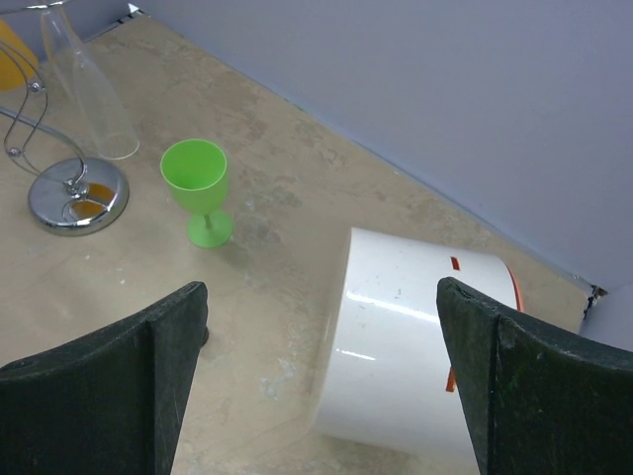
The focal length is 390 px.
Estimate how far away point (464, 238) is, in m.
0.703
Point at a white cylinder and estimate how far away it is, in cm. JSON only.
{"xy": [386, 390], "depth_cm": 33.5}
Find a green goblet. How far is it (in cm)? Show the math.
Position in the image: (194, 165)
Edges: (178, 202), (227, 181)
Span in pixels = √((227 − 178)² + (202 − 181)²) = 53 px
Physical span ≈ 7.0 cm
Distance from the camera = focal length × physical span ÷ span in pixels = 390 × 7.0 ÷ 53 = 51.5 cm
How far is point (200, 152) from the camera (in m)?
0.531
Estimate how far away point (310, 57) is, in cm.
72.1
